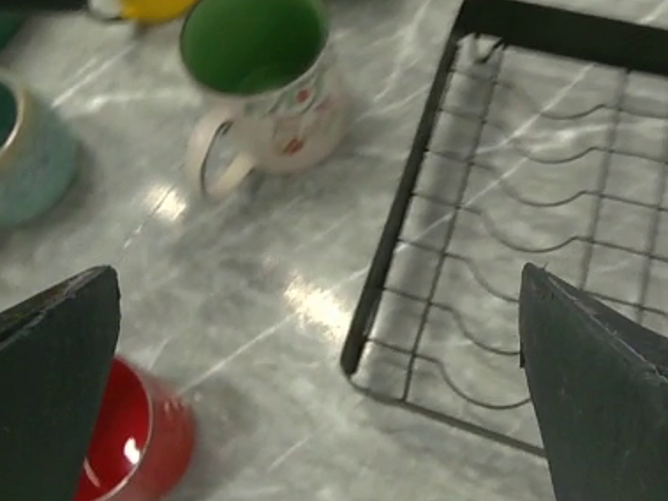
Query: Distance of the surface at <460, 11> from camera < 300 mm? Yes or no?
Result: no
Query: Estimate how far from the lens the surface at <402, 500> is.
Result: approximately 437 mm
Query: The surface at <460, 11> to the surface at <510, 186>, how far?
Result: approximately 129 mm
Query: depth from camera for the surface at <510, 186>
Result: approximately 497 mm
